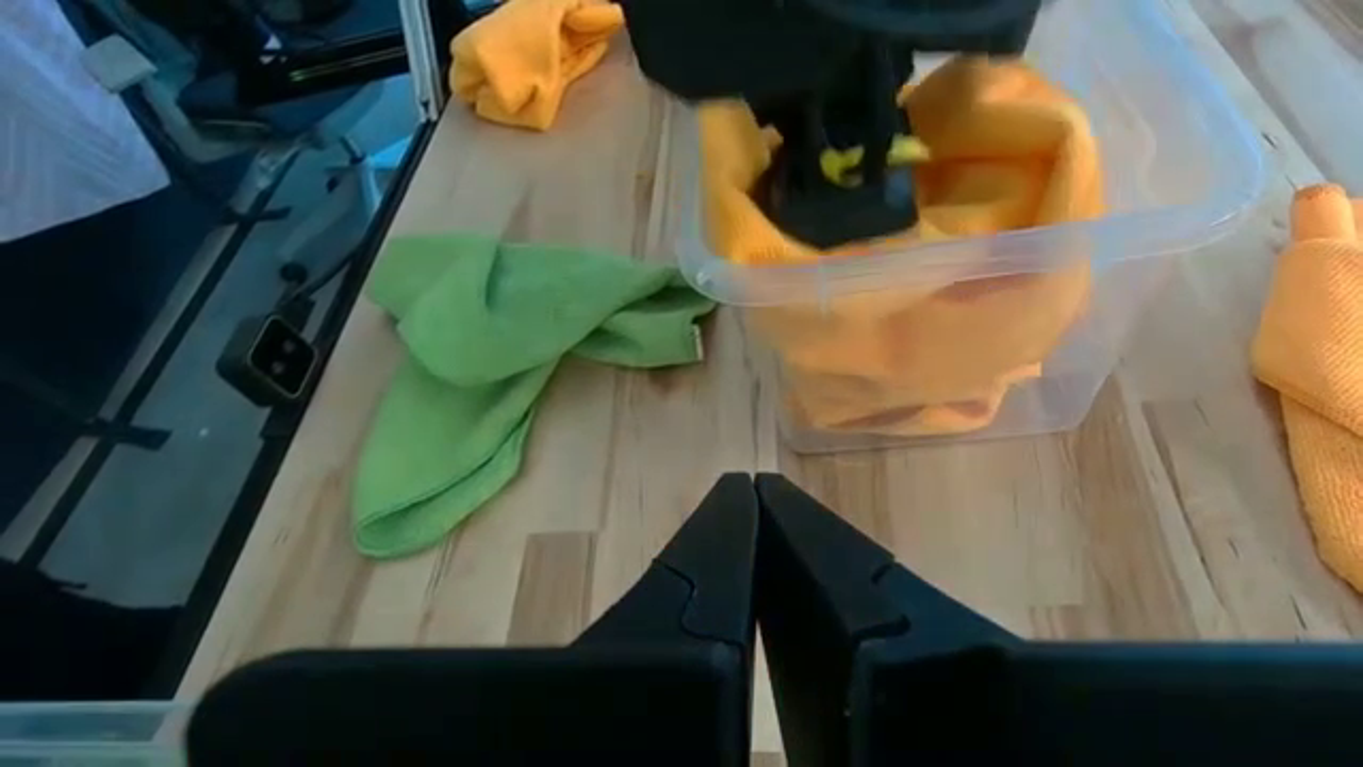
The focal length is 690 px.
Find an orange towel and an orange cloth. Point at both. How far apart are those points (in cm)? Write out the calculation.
Orange towel: pixel (906, 354), depth ≈ 28.8 cm
Orange cloth: pixel (1308, 341), depth ≈ 29.2 cm
Gap in the image plane ≈ 17.4 cm
Depth gap = 29.2 - 28.8 = 0.4 cm
Distance = √(gap in the image plane² + depth gap²) = √(17.4² + 0.4²) = 17.4 cm
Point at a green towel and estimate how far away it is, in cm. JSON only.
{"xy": [499, 305], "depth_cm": 40.8}
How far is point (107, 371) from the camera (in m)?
1.890
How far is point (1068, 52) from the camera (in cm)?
32.5
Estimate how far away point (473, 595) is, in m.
0.354
